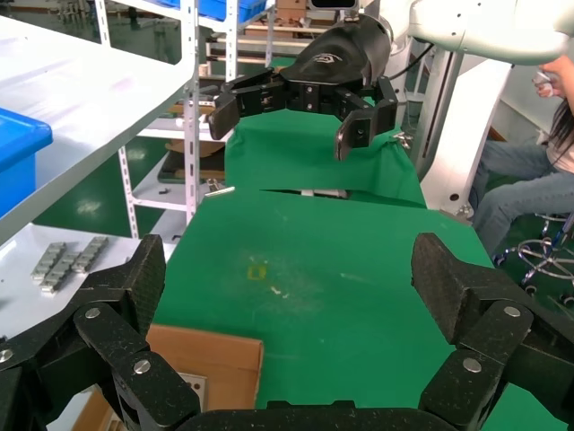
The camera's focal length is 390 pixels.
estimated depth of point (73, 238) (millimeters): 901
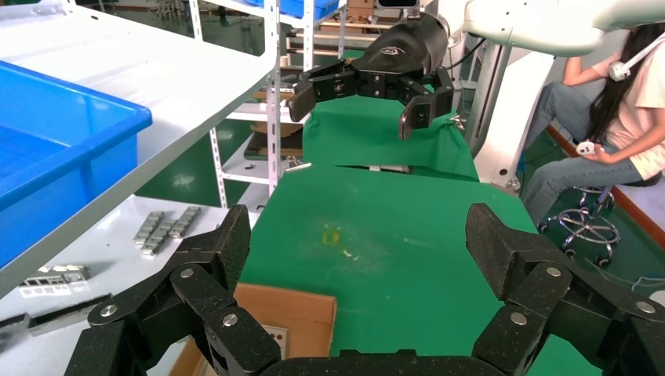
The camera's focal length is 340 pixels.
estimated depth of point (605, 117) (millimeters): 1648
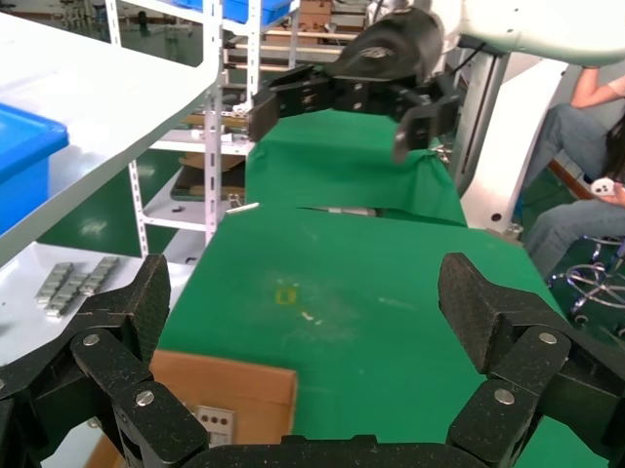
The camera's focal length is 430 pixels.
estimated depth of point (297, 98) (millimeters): 342
